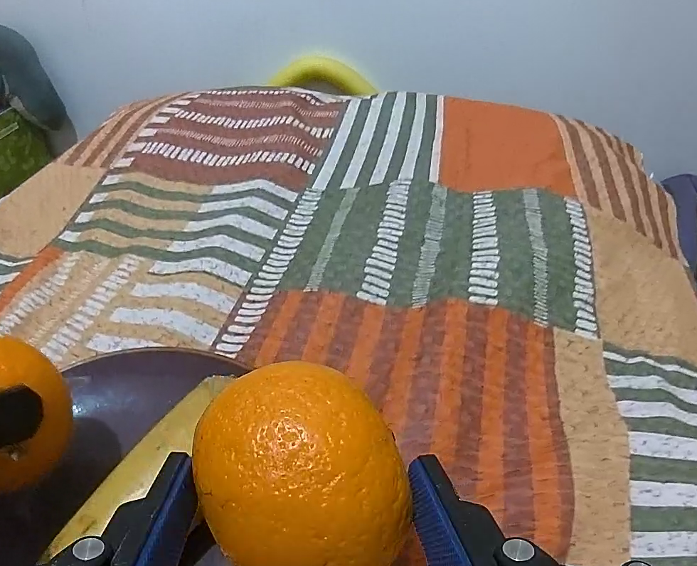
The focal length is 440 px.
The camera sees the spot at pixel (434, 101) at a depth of 43.5 centimetres.
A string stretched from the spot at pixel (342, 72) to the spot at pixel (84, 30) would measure 82.8 centimetres.
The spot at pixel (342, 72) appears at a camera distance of 108.1 centimetres.
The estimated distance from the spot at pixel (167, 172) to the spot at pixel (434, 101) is 27.7 centimetres.
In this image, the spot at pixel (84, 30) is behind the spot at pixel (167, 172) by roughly 67.8 centimetres.
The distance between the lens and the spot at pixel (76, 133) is 128.1 centimetres.
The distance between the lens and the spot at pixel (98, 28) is 104.0 centimetres.
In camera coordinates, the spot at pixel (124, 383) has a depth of 18.1 centimetres.
